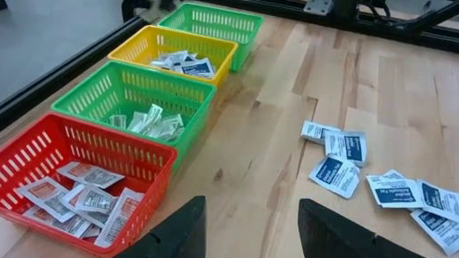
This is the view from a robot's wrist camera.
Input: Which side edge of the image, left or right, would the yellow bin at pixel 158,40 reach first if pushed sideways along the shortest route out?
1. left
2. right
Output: 1. left
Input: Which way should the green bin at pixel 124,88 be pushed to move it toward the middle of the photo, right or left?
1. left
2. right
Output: 2. right
